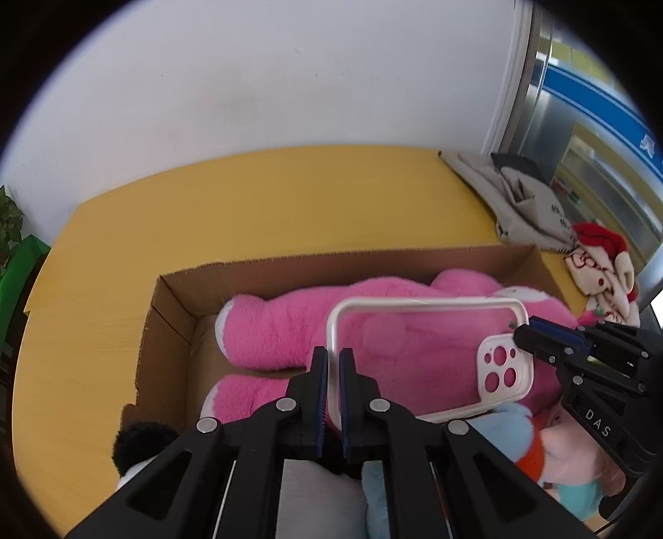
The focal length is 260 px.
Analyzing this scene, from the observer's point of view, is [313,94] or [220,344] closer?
[220,344]

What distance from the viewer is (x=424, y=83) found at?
1.446 feet

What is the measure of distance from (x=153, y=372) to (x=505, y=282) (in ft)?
1.374

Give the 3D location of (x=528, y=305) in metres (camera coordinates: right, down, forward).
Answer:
(0.166, 0.017, 0.168)

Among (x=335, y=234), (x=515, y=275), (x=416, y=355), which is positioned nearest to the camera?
(x=416, y=355)

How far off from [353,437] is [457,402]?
0.105 metres

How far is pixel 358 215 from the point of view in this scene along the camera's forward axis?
1.306ft

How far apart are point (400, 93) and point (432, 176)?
8.82 inches

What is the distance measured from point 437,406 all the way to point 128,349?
13.17 inches

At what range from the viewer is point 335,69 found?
15.87 inches

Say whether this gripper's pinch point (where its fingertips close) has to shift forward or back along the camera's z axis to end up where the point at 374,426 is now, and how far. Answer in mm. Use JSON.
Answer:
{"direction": "back", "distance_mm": 59}

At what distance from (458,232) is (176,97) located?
63.9 centimetres

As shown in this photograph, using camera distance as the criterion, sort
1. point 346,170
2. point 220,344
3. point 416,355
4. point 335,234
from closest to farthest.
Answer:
point 416,355 < point 220,344 < point 335,234 < point 346,170

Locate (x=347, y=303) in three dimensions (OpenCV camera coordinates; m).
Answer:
(0.008, 0.010, 0.142)

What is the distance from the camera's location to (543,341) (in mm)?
125

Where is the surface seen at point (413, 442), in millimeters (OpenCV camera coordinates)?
(23, 44, 58)

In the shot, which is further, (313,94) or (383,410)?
(313,94)

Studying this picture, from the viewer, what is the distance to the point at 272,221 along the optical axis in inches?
14.95

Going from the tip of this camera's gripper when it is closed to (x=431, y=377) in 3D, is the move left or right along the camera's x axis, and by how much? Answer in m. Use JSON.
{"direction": "right", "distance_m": 0.062}

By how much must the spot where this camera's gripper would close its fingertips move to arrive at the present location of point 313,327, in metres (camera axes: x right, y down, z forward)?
(-0.015, -0.001, 0.071)

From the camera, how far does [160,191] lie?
44.7cm

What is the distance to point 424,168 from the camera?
53.1 centimetres

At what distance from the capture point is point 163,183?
0.466m

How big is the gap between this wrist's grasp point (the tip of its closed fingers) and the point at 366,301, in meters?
0.035

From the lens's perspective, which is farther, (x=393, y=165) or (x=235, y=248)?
(x=393, y=165)

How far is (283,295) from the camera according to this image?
0.828 feet

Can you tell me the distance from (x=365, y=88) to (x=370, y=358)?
1.896ft
